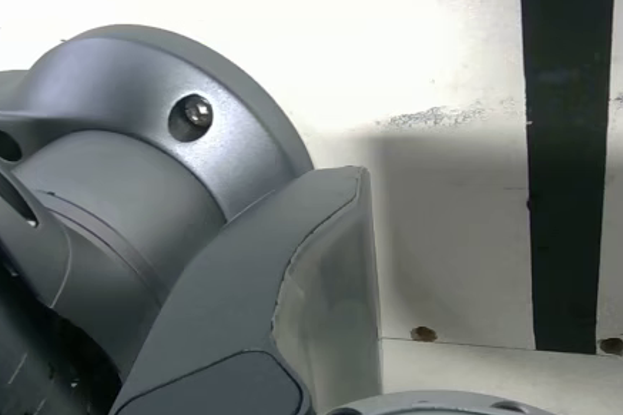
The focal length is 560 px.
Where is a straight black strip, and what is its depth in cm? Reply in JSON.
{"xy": [568, 96], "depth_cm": 13.9}
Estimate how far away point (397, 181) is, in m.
0.169
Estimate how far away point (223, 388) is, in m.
0.071
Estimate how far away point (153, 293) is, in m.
0.136
